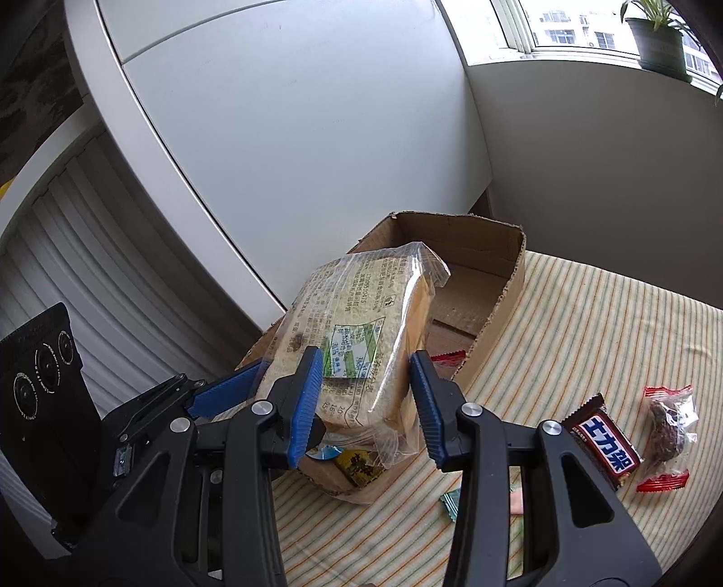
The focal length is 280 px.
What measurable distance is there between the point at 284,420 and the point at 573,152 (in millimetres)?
691

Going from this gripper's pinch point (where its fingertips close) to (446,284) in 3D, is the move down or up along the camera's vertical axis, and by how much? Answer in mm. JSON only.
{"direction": "up", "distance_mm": 38}

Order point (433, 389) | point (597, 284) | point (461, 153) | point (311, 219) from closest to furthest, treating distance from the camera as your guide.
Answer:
point (433, 389)
point (597, 284)
point (311, 219)
point (461, 153)

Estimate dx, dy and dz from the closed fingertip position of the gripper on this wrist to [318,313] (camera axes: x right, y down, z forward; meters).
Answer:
(-0.025, -0.022, 0.015)

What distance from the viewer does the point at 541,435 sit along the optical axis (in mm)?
61

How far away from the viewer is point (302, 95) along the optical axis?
0.898ft

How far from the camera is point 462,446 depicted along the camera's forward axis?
0.07m

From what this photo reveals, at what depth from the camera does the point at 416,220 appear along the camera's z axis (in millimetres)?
308

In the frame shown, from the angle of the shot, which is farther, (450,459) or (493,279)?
(493,279)

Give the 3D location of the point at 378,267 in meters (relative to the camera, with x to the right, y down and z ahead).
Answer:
(0.008, -0.009, 0.145)

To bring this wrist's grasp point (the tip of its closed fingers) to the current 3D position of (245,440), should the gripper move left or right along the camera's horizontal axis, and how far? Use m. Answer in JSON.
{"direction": "left", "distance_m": 0.032}

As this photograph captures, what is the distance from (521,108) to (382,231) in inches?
19.18

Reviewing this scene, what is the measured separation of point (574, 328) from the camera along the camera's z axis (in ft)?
0.62

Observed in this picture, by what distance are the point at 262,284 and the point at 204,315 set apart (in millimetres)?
165

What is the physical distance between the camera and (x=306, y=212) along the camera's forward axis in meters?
0.33

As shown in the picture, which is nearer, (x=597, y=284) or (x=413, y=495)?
(x=413, y=495)

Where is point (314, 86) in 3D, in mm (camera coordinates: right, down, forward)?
(-61, -249, 279)

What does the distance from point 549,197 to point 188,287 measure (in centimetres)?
78.7

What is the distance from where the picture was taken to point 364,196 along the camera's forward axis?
0.39 m

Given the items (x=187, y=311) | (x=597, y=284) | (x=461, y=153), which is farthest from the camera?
(x=461, y=153)

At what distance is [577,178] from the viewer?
0.47 meters

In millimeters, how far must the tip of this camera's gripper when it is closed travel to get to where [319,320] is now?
31

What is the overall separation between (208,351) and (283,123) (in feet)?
1.20

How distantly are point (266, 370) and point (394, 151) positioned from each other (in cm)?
38.0

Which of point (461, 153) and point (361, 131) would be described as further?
point (461, 153)

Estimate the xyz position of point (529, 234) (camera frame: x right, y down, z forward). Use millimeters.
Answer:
(472, -145, 681)

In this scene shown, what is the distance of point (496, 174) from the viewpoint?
2.067 feet
